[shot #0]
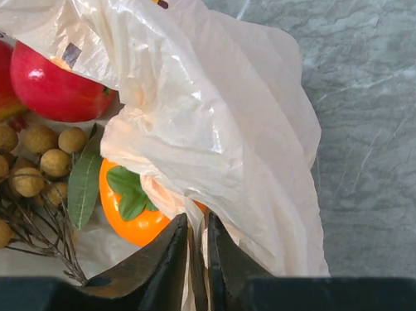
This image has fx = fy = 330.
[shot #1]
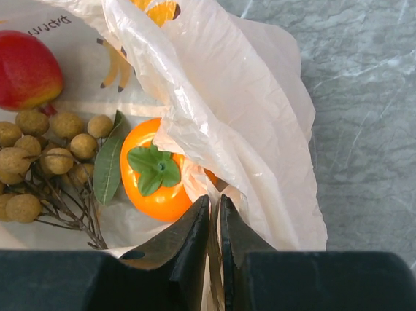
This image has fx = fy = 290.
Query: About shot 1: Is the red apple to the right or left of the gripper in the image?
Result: left
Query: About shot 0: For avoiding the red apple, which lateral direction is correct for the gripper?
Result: right
